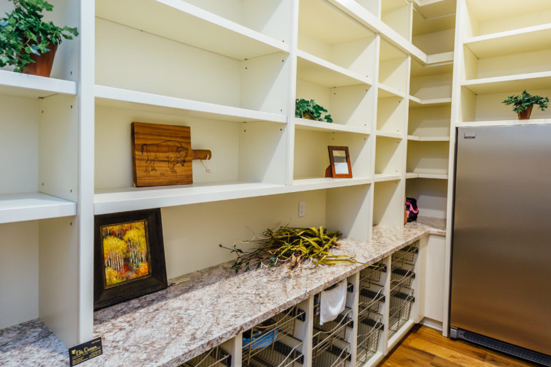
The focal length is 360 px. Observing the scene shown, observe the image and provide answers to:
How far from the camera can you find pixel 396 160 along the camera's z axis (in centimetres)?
280

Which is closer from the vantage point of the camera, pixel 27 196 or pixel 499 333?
pixel 27 196

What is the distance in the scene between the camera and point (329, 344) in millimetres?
1974

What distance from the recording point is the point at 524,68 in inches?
110

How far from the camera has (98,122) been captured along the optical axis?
1392 mm

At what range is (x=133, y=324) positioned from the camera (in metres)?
1.20

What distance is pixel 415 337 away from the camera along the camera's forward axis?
2.73 m

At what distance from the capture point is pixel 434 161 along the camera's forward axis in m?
3.26

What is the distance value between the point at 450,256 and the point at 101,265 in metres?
2.39

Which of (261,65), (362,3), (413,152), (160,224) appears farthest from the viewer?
(413,152)

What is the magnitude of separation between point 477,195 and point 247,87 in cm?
178

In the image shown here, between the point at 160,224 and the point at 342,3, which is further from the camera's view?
the point at 342,3

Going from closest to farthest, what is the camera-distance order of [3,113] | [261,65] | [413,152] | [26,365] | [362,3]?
1. [26,365]
2. [3,113]
3. [261,65]
4. [362,3]
5. [413,152]

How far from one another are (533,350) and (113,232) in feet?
8.84

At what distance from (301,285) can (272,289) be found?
14 cm

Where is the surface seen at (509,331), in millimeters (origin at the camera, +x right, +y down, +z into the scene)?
(1617, 1025, 2425)

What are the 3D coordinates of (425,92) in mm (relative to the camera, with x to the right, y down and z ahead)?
(1375, -829, 3321)

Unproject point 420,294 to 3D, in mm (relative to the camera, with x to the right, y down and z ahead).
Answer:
(1157, 883, 2825)

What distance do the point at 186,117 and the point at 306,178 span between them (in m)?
0.94

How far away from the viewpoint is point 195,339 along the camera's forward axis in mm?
1111

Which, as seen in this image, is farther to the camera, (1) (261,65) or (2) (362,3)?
(2) (362,3)

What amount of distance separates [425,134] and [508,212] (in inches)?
44.2

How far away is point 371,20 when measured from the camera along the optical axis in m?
2.18
